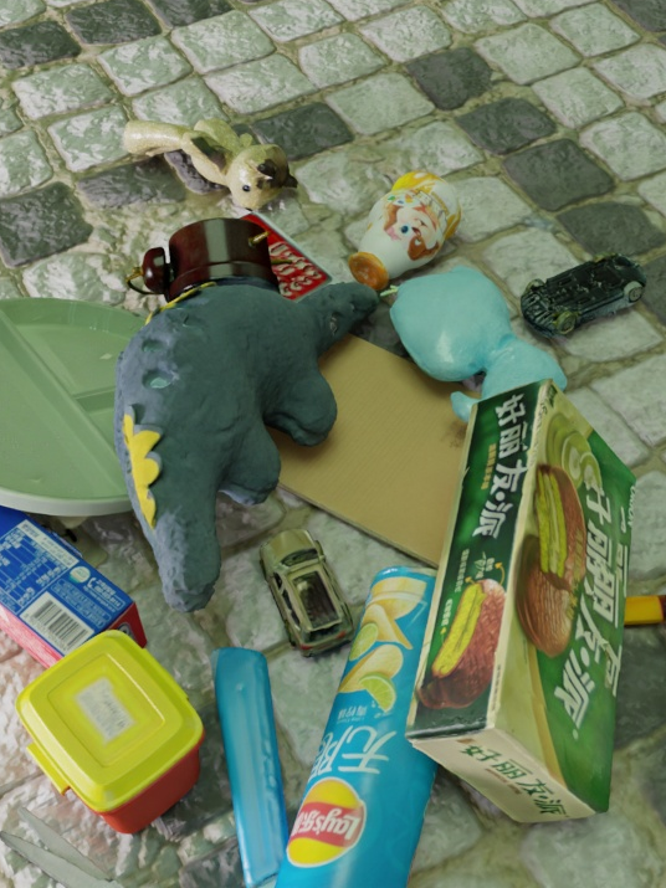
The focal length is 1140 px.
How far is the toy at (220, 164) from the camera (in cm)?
97.4
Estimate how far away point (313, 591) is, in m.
0.71
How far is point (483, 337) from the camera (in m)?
0.82
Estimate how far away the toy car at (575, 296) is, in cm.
89.1
